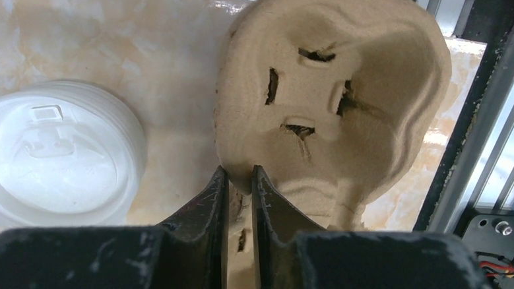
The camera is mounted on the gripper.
Q: camera to the white lid distance pls
(in centimetres) Number only.
A: 16
Q: which way to nudge the arm for the white lid, left or right
A: left
